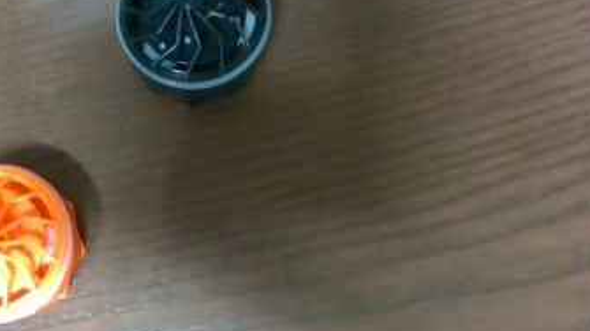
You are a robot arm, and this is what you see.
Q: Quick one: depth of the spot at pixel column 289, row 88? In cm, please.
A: 21.3 centimeters.
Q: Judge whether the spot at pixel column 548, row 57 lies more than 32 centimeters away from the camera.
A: No.
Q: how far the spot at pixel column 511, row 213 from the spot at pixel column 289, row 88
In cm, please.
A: 8.7 centimeters.
